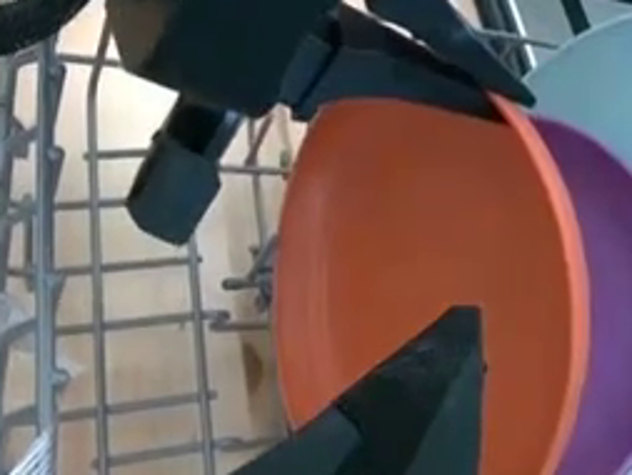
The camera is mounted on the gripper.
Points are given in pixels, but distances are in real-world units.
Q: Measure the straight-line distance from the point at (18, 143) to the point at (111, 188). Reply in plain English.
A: The estimated distance from the point at (111, 188) to the point at (18, 143) is 51 mm.
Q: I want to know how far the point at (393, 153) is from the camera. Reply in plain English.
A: The estimated depth of the point at (393, 153) from the camera is 351 mm.
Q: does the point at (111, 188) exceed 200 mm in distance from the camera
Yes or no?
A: Yes
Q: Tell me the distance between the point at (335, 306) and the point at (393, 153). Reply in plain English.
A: The actual distance between the point at (335, 306) and the point at (393, 153) is close to 81 mm.
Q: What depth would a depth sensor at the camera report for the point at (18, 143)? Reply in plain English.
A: As far as I can tell, the point at (18, 143) is 468 mm from the camera.
